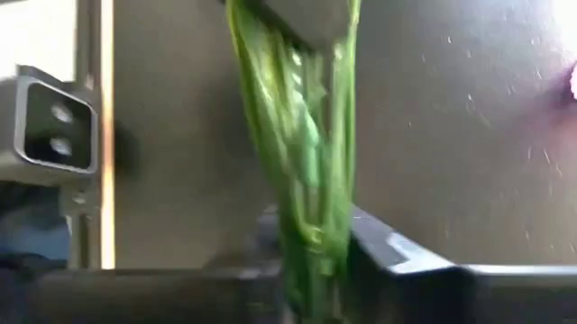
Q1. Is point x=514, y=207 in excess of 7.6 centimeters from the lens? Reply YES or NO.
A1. YES

